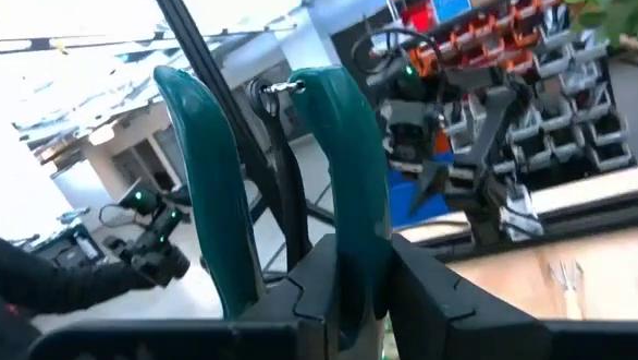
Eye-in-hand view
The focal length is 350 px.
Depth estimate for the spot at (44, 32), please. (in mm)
3298 millimetres
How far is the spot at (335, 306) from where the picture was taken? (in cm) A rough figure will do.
8 centimetres
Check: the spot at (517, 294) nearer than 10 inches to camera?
nope
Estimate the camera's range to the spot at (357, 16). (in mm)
3997 millimetres
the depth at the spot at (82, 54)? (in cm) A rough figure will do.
377 centimetres
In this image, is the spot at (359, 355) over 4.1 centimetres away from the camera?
yep
